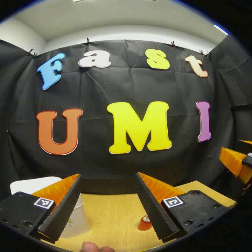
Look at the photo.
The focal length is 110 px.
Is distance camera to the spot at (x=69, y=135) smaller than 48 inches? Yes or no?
yes

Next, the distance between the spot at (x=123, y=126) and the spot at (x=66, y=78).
about 19.7 inches

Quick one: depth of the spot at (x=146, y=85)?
about 24.9 inches

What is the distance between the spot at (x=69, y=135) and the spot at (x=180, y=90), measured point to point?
about 29.6 inches

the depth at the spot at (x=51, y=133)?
about 21.1 inches

